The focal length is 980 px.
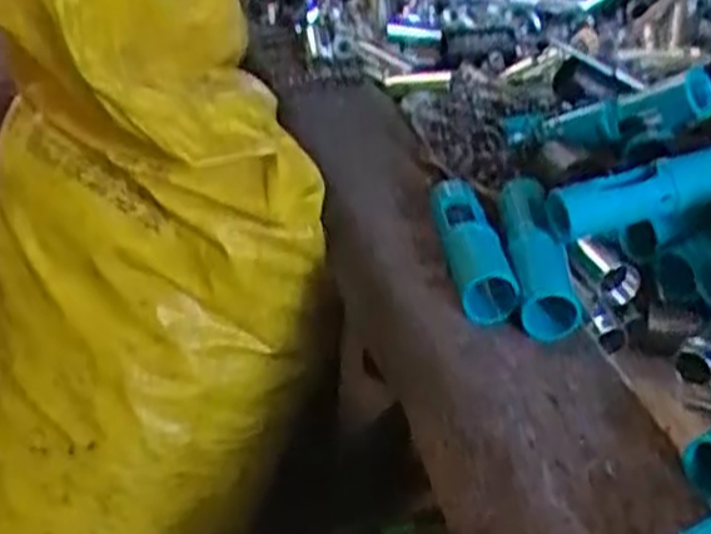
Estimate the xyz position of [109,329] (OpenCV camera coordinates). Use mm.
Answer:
(-168, 42, 666)

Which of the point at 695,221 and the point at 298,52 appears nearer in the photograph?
the point at 695,221

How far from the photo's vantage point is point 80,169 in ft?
2.32

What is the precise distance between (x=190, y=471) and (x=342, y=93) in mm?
318

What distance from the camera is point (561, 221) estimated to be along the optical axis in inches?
20.54

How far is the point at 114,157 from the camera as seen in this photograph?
25.25 inches

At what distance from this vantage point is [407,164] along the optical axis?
72.8 cm

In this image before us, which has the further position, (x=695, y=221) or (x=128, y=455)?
(x=128, y=455)

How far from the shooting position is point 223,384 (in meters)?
0.68

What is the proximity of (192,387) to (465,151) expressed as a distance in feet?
0.82

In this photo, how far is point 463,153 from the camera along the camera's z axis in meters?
0.69

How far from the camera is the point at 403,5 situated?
3.176ft

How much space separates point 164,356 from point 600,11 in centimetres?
56.5

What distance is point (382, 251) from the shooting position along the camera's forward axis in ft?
2.11

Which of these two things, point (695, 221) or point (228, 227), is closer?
point (695, 221)

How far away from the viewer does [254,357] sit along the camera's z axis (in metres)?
0.68

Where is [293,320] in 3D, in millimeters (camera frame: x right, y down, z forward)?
(-41, 36, 655)

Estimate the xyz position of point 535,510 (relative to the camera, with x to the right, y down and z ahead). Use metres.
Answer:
(0.074, 0.101, 0.409)

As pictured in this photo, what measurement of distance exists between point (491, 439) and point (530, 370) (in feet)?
0.18

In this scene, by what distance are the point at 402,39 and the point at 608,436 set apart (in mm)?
560

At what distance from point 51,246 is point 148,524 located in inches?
8.49

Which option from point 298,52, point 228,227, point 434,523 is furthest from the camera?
point 298,52

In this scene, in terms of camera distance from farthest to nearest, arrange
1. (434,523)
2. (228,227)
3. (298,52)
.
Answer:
1. (298,52)
2. (434,523)
3. (228,227)
